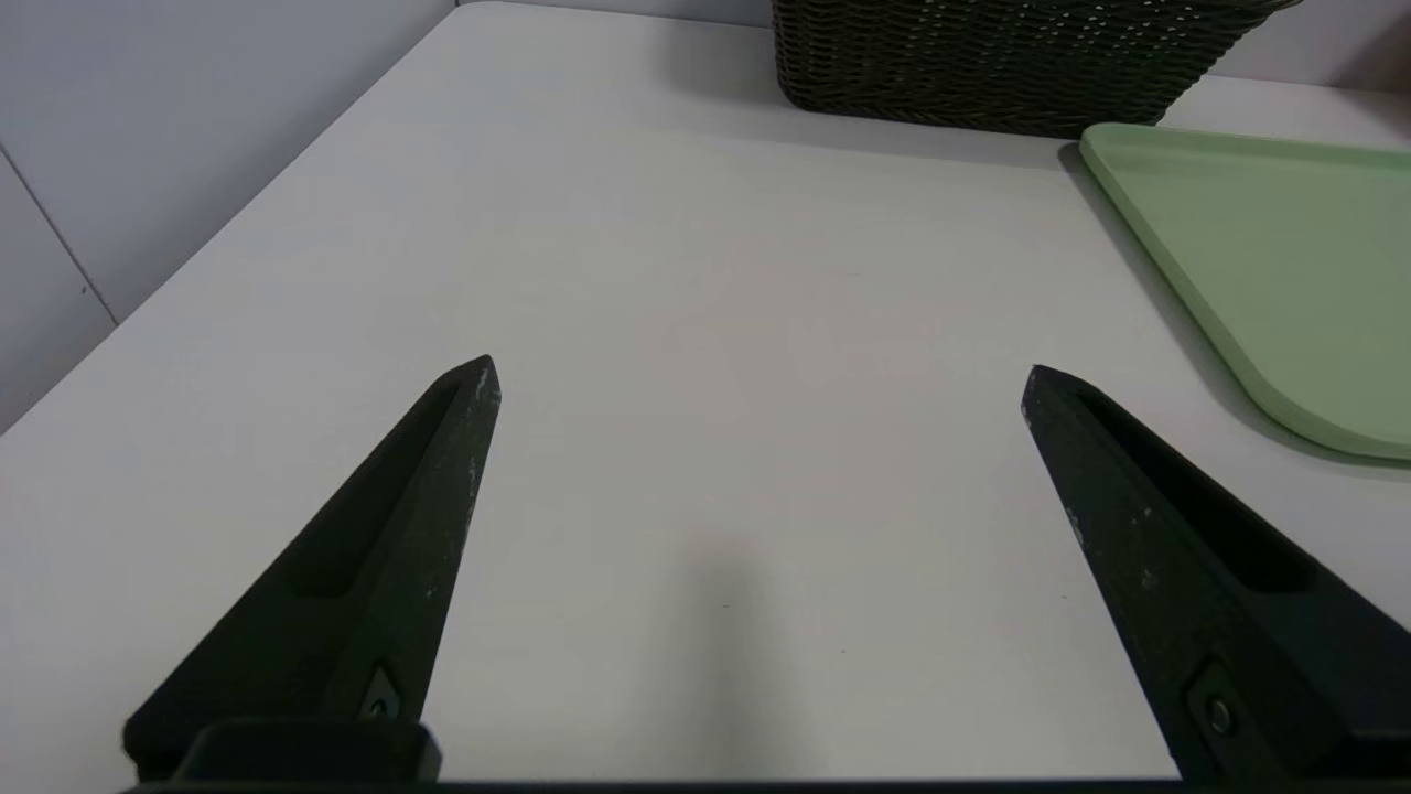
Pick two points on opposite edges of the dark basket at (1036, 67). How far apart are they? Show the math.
Physical size ≈ 24.2 cm
Opposite edges: (777, 68), (1207, 68)
Apparent size = 1207 − 777 = 430 px
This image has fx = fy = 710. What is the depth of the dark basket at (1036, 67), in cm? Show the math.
Depth = focal length × physical size ÷ apparent size = 710 × 24.2 ÷ 430 = 40.0 cm
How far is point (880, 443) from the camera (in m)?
0.24
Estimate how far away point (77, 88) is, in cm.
24.8
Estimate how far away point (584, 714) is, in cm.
17.0
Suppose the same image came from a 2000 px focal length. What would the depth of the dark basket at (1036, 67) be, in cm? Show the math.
Depth = focal length × physical size ÷ apparent size = 2000 × 24.2 ÷ 430 = 112.6 cm
